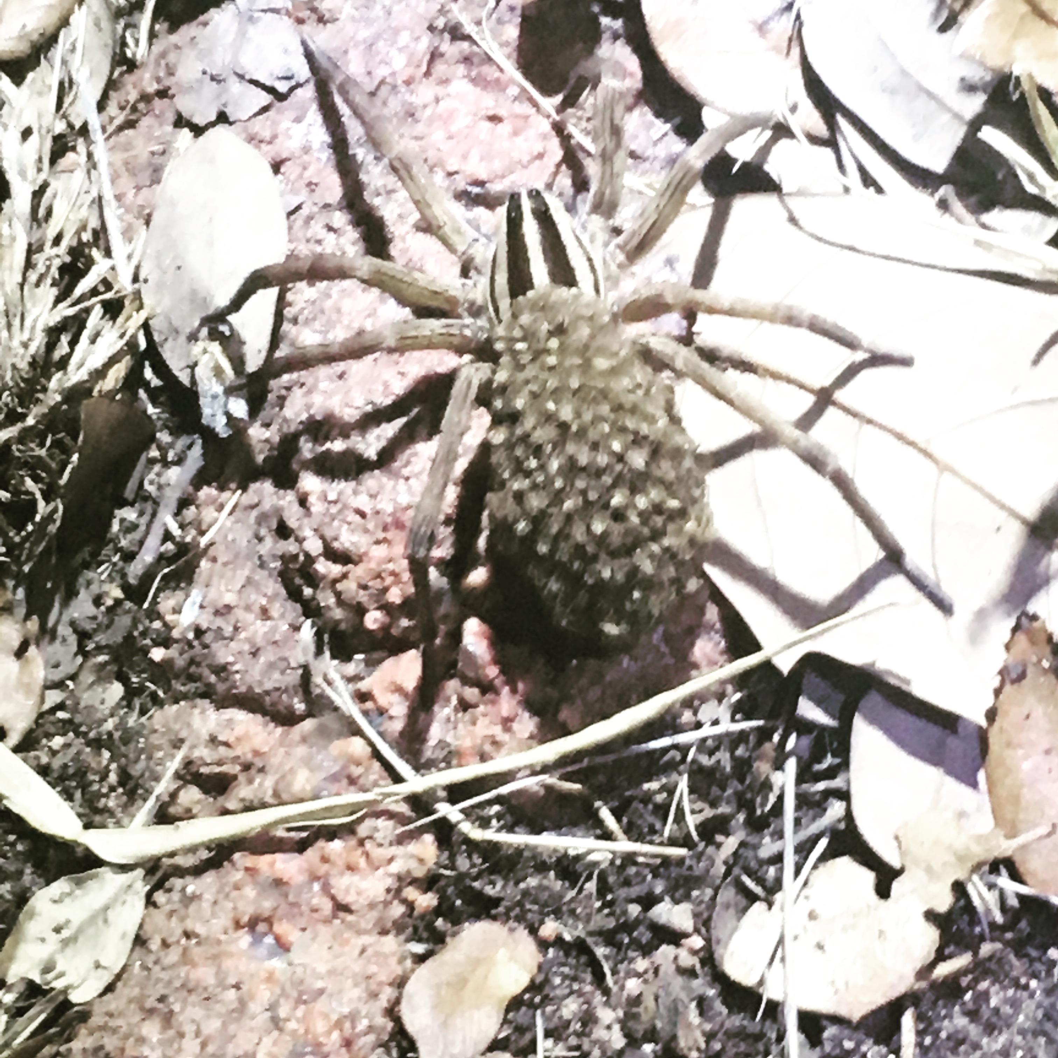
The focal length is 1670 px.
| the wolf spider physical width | 3.9 cm |
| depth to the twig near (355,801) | 9.8 cm |
